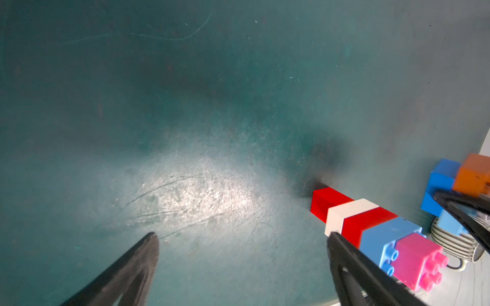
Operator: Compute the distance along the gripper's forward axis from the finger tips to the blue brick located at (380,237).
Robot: 4.3 cm forward.
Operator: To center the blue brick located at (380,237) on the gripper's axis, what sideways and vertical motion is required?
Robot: Shift 12.5 cm to the right and 5.0 cm down.
